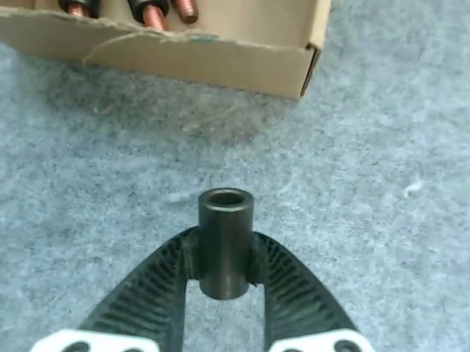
Planning a pinch grasp: is the dark sleeve narrower than the 1.7 inches finger gap?
Yep.
Which one is more in the foreground, the cardboard box or the dark sleeve?
The dark sleeve.
